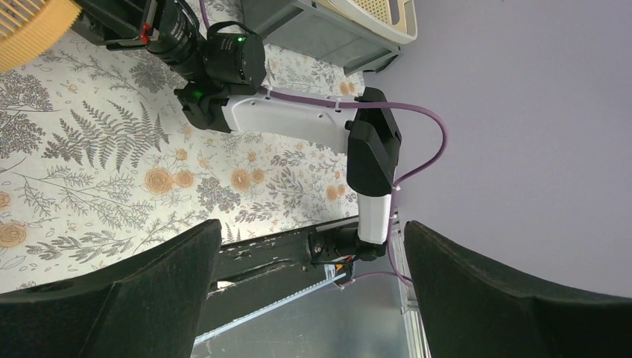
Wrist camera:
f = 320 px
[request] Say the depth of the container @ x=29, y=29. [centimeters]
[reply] 23.9cm.
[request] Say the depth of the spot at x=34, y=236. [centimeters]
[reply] 36.4cm.
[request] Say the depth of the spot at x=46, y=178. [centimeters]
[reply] 37.9cm.
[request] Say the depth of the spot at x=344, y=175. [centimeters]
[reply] 83.2cm.
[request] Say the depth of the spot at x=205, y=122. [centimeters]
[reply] 43.6cm.
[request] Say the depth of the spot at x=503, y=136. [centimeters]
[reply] 79.7cm.
